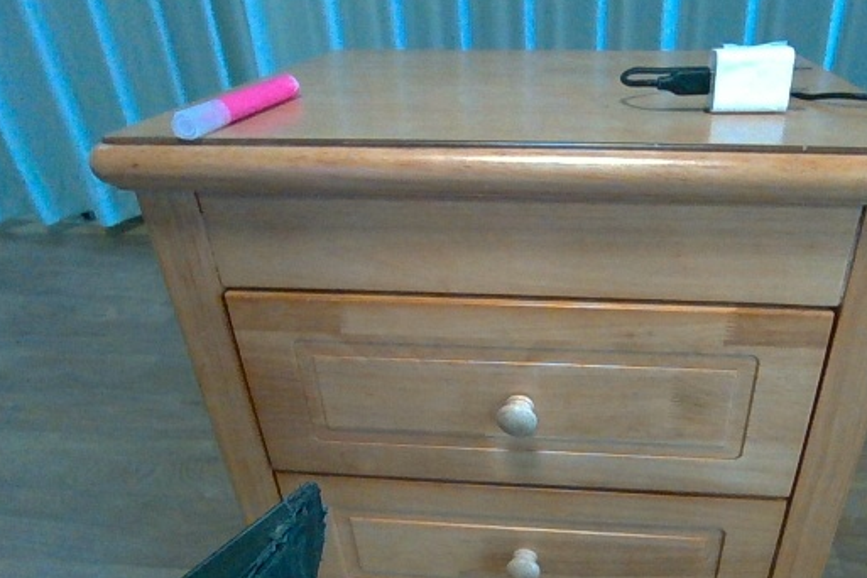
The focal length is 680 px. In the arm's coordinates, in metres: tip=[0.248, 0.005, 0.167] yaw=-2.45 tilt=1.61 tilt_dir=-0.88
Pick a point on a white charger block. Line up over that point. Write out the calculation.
White charger block: at (749, 75)
Spot straight below the gripper: below the picture
Error right in the picture: about 0.120 m
Error up in the picture: about 0.358 m
Picture right, in the arm's axes = (cos(yaw), sin(yaw)) = (cos(-2.45), sin(-2.45)) = (-0.770, -0.638)
Picture up, in the arm's axes = (-sin(yaw), cos(yaw)) = (0.638, -0.770)
Move = error right * picture right + error up * picture up = 0.120 * (-0.770, -0.638) + 0.358 * (0.638, -0.770) = (0.136, -0.352) m
Goal = tip + move = (0.248, 0.005) + (0.136, -0.352) = (0.384, -0.347) m
Length of the move = sqrt(0.136^2 + (-0.352)^2) = 0.377 m
Already lined up (within 0.02 m)? 0.377 >= 0.02, so no
